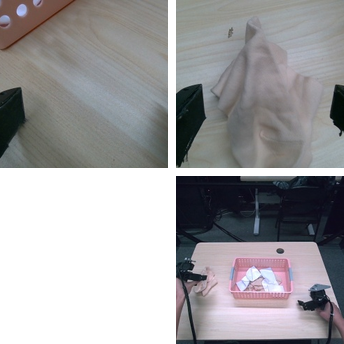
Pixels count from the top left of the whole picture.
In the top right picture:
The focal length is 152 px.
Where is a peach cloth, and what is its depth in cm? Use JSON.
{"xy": [270, 105], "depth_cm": 14.1}
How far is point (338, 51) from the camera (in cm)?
19.1
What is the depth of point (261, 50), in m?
0.14
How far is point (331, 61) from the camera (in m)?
0.19
